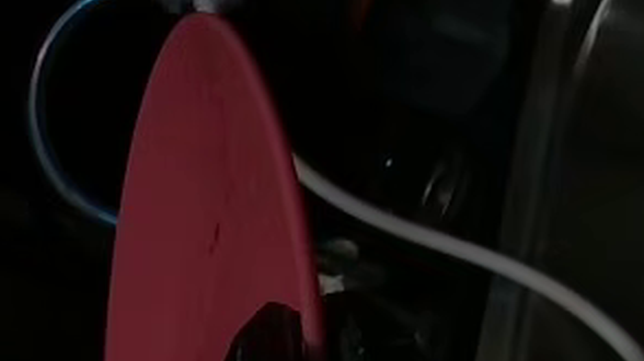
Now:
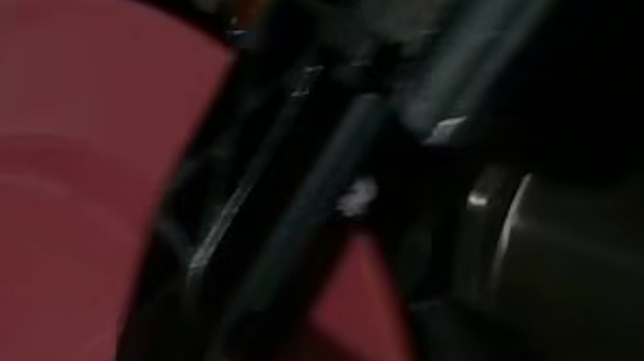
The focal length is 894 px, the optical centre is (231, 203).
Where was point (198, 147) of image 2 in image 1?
moved
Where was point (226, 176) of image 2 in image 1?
moved
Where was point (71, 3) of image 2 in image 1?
moved
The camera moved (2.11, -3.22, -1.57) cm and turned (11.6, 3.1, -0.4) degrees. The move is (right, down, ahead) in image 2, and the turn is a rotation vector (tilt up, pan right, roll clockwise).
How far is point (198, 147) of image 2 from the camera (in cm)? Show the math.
Same point in image 1: it moved, so can't triangulate
Estimated depth ≈ 11.6 cm
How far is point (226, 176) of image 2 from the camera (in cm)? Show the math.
Same point in image 1: it moved, so can't triangulate
Estimated depth ≈ 11.5 cm
